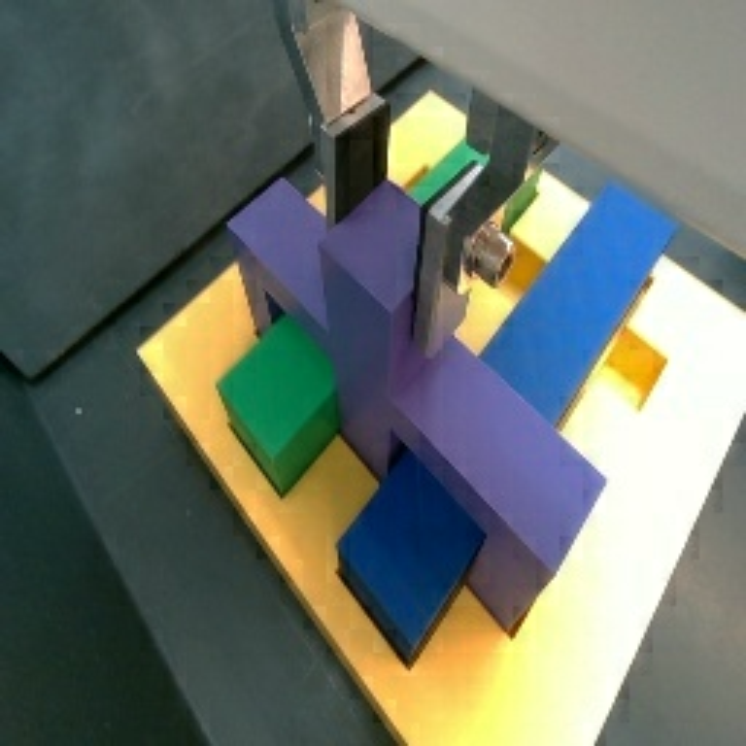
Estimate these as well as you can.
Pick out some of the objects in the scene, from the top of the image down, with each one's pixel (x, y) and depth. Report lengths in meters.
- green block: [458, 158], 0.244 m
- blue block: [549, 345], 0.194 m
- green block: [281, 400], 0.180 m
- yellow board: [665, 406], 0.212 m
- blue block: [412, 546], 0.161 m

